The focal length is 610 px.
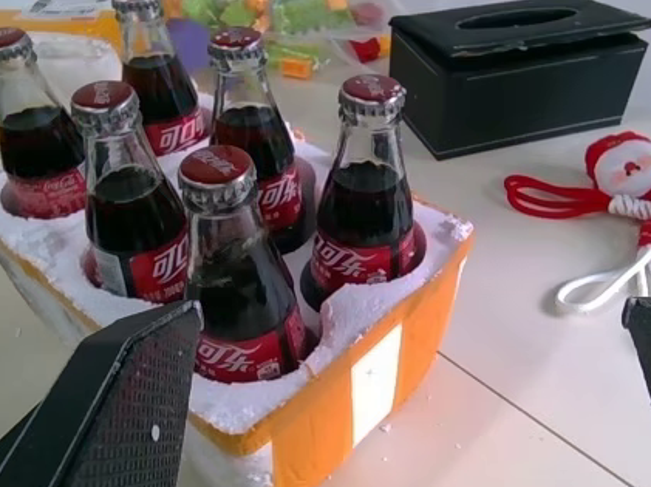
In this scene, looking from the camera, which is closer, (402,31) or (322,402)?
(322,402)

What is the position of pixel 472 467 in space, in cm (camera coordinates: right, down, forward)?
(8.0, 12.2, 32.4)

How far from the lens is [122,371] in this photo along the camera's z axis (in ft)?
0.231

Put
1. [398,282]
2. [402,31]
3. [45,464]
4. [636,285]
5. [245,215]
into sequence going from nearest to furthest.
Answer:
1. [45,464]
2. [245,215]
3. [398,282]
4. [636,285]
5. [402,31]

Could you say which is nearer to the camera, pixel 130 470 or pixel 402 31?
pixel 130 470

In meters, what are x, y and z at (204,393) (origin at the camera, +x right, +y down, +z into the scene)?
(-0.048, 0.061, 0.243)

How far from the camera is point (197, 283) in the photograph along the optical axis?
238 mm

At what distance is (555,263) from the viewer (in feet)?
1.481

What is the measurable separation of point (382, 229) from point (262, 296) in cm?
7.7

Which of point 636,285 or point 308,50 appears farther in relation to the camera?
point 308,50

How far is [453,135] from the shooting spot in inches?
21.99

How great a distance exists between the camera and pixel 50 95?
1.080 ft

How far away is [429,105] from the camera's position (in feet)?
1.859

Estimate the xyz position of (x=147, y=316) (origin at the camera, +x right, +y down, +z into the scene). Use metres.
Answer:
(-0.026, 0.011, 0.088)

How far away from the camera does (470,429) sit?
344 mm

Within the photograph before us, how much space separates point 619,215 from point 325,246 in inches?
12.23

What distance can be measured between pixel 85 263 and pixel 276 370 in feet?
0.390

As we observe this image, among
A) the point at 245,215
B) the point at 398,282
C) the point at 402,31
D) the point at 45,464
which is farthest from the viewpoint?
the point at 402,31

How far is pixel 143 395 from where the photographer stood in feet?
0.248

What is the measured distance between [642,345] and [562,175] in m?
0.484

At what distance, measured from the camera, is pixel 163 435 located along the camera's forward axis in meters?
0.081

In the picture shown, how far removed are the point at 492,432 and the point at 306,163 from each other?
190 millimetres

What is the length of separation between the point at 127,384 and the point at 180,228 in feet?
0.767
